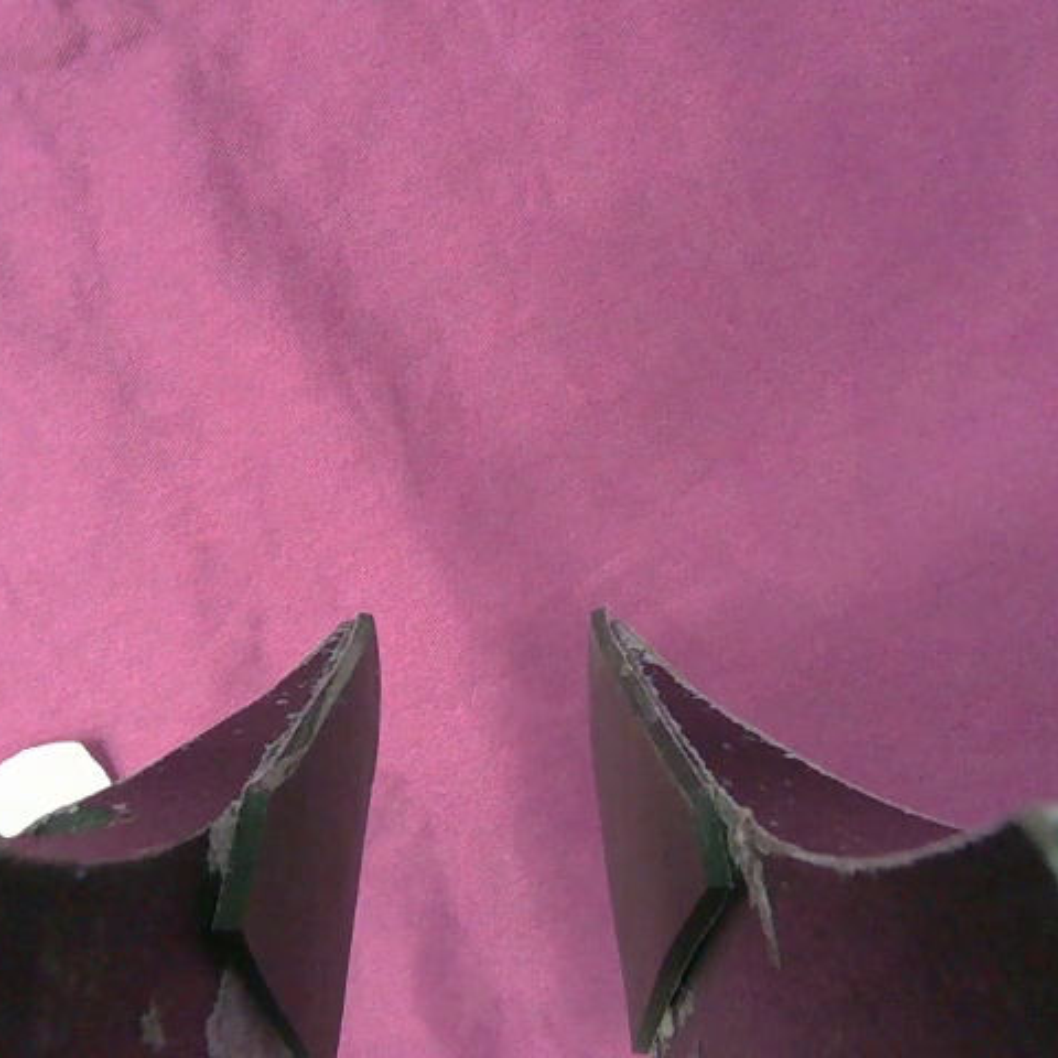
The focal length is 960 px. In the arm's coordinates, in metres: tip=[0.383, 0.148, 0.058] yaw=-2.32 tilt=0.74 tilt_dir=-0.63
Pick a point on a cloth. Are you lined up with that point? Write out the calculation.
Cloth: at (843, 331)
Spot straight below the gripper: (508, 578)
Gap right in the image ≈ 0.063 m
Gap up in the image ≈ 0.049 m
Image right, in the arm's axes = (cos(yaw), sin(yaw)) = (cos(-2.32), sin(-2.32)) = (-0.681, -0.732)
Image up, in the arm's axes = (-sin(yaw), cos(yaw)) = (0.732, -0.681)
Move = gap right · image right + gap up · image up = 0.063 · (-0.681, -0.732) + 0.049 · (0.732, -0.681) = (-0.007, -0.079) m
New position = tip + move = (0.383, 0.148) + (-0.007, -0.079) = (0.376, 0.069) m
Distance to move = √((-0.007)² + (-0.079)²) = 0.079 m
Lined up (within 0.02 m)? 0.079 ≥ 0.02, so no
